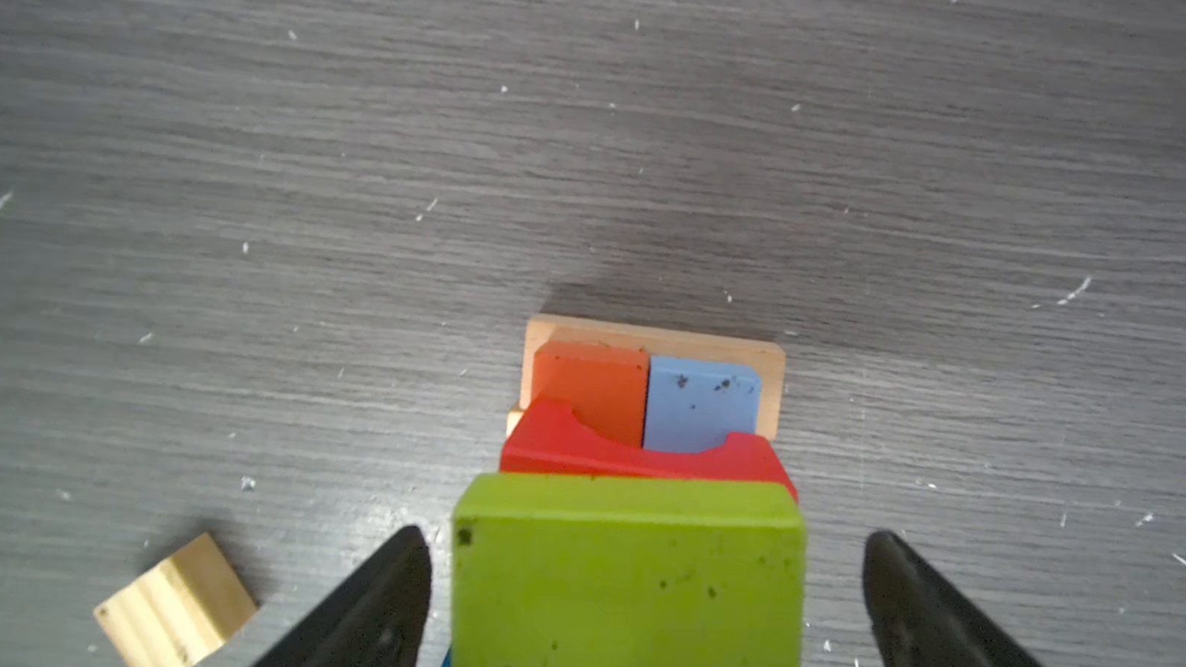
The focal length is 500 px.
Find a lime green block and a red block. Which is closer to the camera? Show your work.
Lime green block: pixel (620, 583), depth ~ 8.1 cm
Red block: pixel (552, 444), depth ~ 10.5 cm
Depths: 8.1 < 10.5
Answer: lime green block
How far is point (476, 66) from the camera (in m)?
0.150
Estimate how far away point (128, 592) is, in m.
0.150
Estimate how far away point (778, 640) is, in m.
0.081
